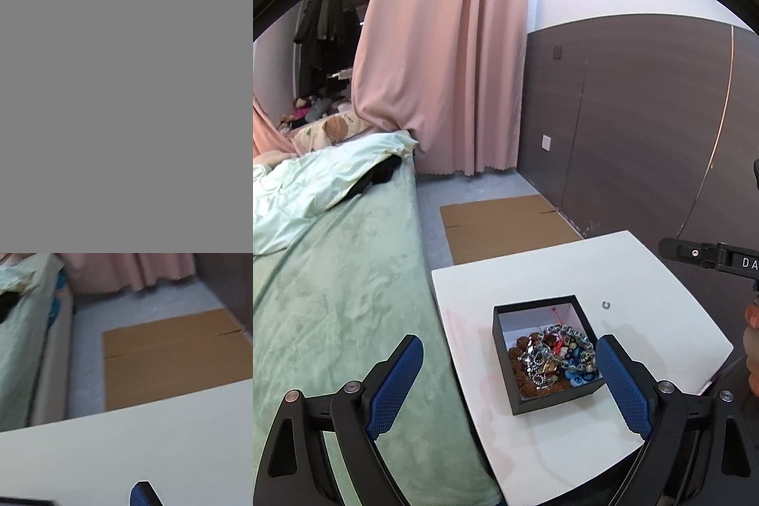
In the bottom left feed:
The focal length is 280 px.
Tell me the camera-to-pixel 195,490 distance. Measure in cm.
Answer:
about 26.7 cm
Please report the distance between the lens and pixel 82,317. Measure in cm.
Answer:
about 164.9 cm
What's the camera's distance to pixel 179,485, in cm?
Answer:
about 27.5 cm
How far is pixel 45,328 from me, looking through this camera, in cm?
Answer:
about 90.2 cm
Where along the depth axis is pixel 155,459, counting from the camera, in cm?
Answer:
about 30.6 cm
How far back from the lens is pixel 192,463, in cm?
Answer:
about 29.1 cm
